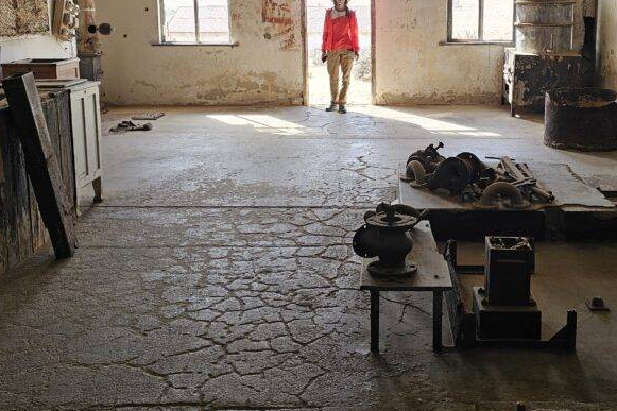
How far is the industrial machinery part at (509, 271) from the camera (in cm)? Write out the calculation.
Edge pixels: (508, 236), (508, 307)
Actual span ≈ 33.9 cm
Span in pixels = 307 - 236 = 71 px
Focal length ≈ 660 px
Distance = focal length * actual span / span in pixels = 660 * 33.9 / 71 = 315.1 cm
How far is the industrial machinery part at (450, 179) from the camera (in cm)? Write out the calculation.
Edge pixels: (427, 181), (472, 181)
Actual span ≈ 31.5 cm
Span in pixels = 472 - 427 = 45 px
Distance = focal length * actual span / span in pixels = 660 * 31.5 / 45 = 462.0 cm
